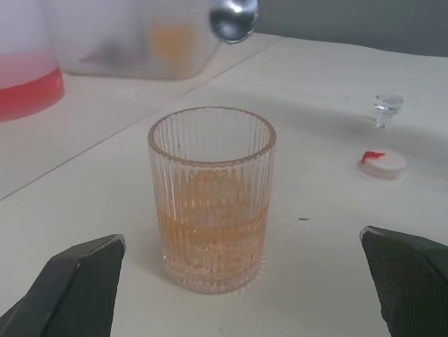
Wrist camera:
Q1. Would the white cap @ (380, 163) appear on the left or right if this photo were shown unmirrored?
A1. Right.

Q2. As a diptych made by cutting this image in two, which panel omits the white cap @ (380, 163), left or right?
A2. Left.

